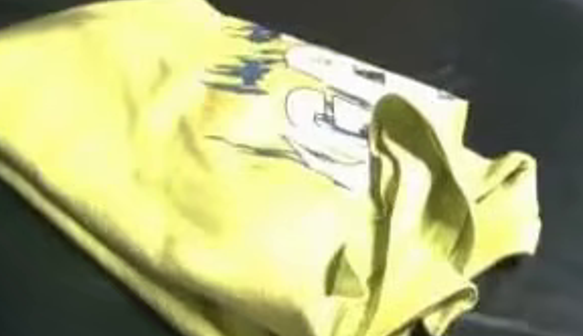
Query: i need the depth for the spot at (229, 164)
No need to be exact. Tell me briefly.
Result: Estimated at 301 mm.
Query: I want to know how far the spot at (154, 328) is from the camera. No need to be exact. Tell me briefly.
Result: About 259 mm.
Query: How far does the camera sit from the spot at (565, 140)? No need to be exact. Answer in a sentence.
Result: The spot at (565, 140) sits about 417 mm away.
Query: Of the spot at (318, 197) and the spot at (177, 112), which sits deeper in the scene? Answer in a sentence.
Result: The farther one is the spot at (177, 112).
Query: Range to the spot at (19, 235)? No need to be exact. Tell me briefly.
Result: Approximately 291 mm.
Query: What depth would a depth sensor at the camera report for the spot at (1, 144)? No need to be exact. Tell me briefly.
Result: About 309 mm.
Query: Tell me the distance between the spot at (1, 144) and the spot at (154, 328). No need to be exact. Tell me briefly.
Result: ~119 mm
